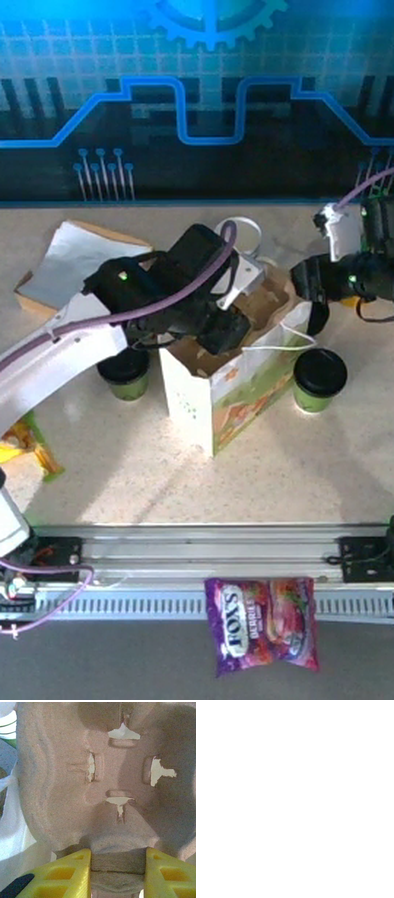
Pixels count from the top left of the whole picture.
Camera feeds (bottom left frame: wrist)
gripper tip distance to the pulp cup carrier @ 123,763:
7 cm
